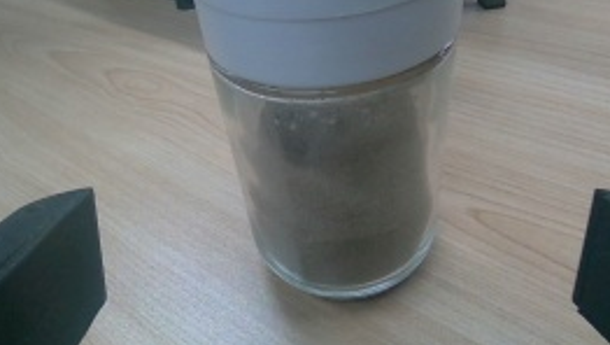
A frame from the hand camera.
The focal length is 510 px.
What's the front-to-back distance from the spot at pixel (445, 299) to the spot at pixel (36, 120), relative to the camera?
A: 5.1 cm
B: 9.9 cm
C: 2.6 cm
B: 9.9 cm
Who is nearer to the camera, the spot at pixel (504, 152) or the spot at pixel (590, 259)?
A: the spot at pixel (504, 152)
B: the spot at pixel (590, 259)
B: the spot at pixel (590, 259)
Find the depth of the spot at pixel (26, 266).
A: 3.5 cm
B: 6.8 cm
B: 6.8 cm
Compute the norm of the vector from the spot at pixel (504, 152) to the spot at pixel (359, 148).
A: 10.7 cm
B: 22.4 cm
A: 10.7 cm
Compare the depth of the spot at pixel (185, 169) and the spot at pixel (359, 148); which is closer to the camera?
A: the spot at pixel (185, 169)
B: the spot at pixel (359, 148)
B: the spot at pixel (359, 148)
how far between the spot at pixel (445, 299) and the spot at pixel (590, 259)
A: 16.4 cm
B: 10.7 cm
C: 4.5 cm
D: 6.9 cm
D: 6.9 cm
